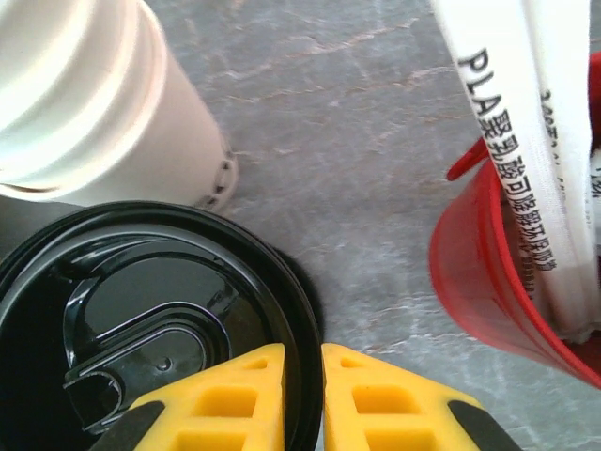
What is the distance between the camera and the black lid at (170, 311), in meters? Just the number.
0.105

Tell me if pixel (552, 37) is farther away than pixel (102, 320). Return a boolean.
False

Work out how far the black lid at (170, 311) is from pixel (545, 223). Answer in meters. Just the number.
0.110

